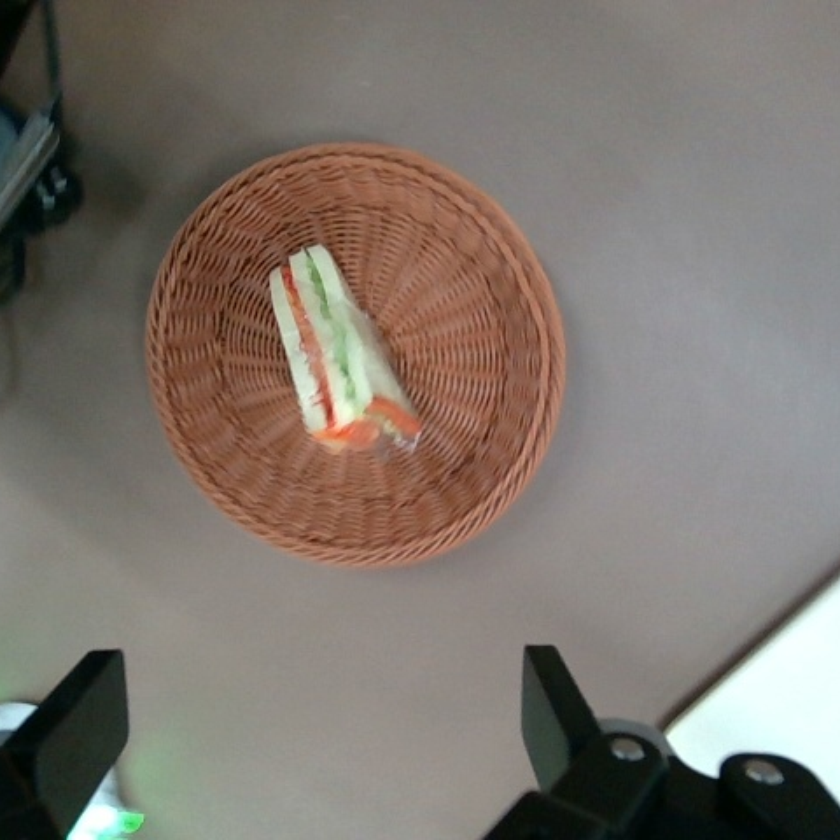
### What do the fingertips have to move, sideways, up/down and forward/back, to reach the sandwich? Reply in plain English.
3.8 cm to the left, 5.4 cm up and 30.5 cm forward, relative to the hand.

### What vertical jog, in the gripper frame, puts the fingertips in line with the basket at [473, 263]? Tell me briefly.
Move the gripper 11.5 cm up.

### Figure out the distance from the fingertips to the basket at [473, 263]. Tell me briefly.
Distance is 36.7 cm.

